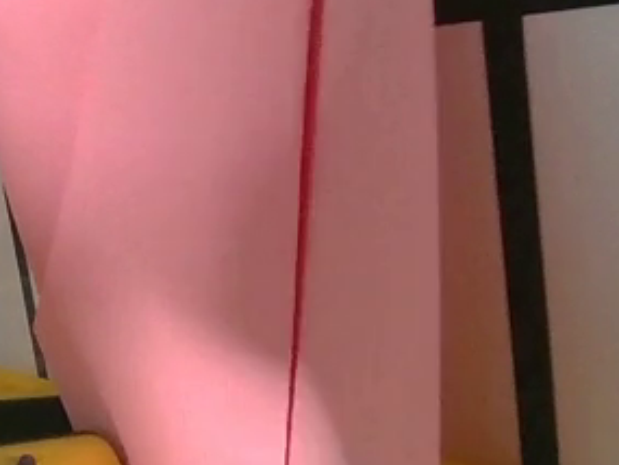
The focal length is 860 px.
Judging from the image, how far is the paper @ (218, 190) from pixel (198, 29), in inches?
0.7 inches.
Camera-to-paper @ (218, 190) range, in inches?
3.8 inches.
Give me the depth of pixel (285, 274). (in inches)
3.7 inches.
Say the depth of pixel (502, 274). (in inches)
3.3 inches.
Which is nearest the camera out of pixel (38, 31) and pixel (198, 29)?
Pixel (198, 29).
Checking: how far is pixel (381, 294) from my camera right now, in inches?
3.4 inches.
